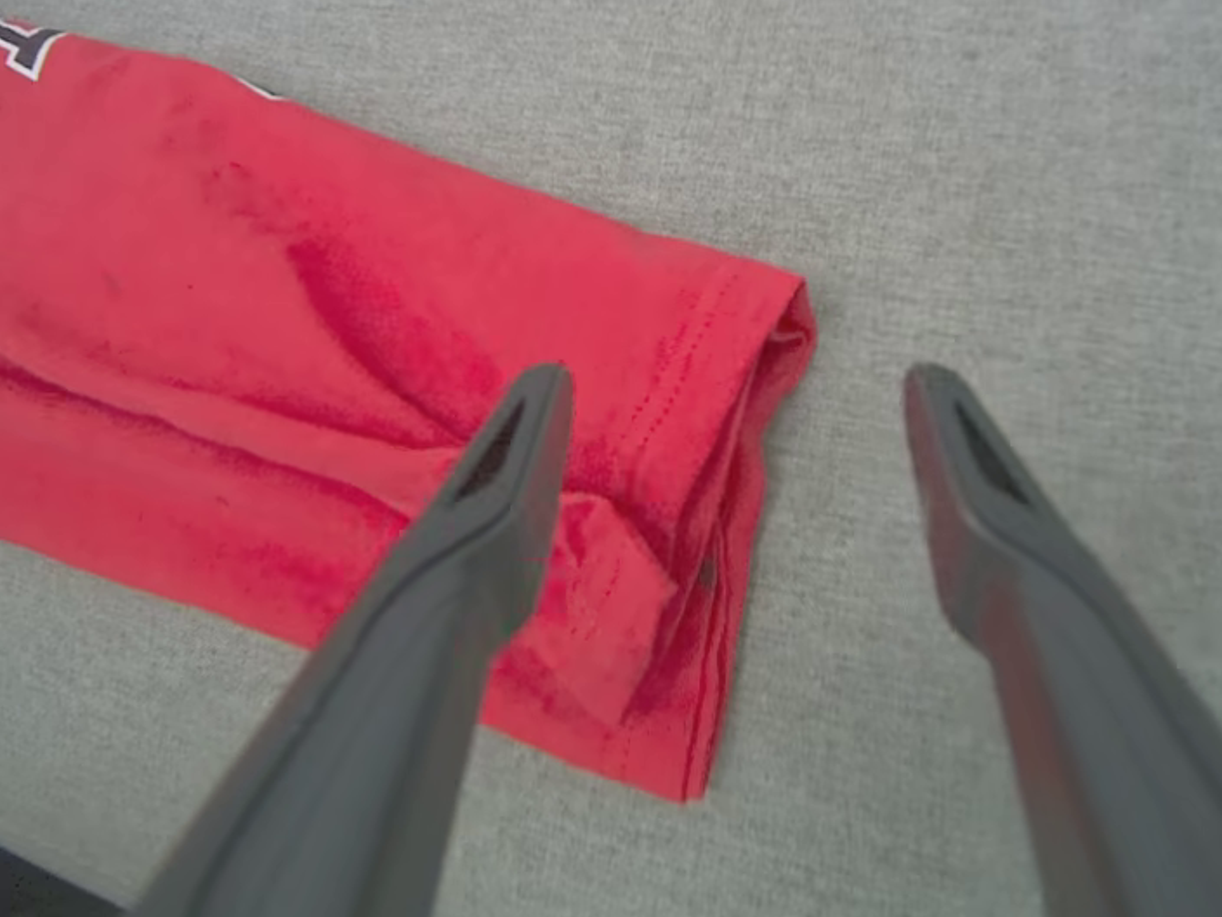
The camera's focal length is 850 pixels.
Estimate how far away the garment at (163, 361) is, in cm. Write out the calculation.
True size ≈ 13.0 cm
Opposite edges: (90, 570), (260, 90)
Size in pixels = √((260 − 90)² + (570 − 90)²) = 509 px
Distance = focal length × true size / size in pixels = 850 × 13.0 / 509 = 21.7 cm
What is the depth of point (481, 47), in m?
0.223
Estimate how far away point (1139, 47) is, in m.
0.190
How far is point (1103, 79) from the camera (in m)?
0.189
